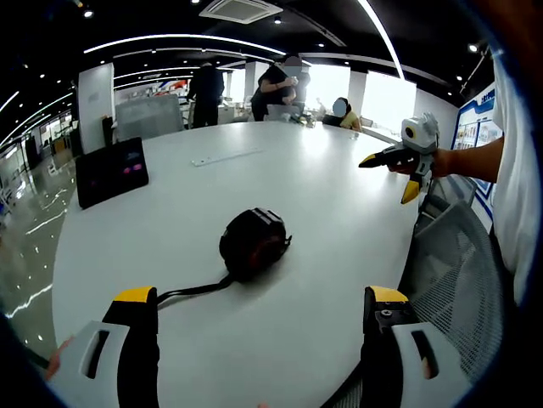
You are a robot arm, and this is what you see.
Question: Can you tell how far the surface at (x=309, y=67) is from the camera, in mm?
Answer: Approximately 4641 mm.

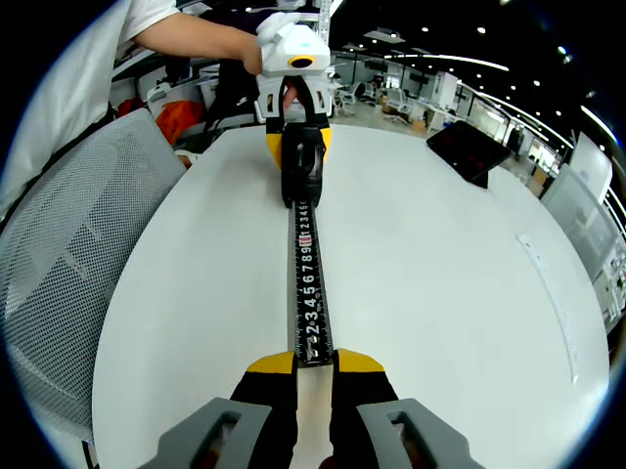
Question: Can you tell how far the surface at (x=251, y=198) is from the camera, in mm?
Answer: Approximately 239 mm.

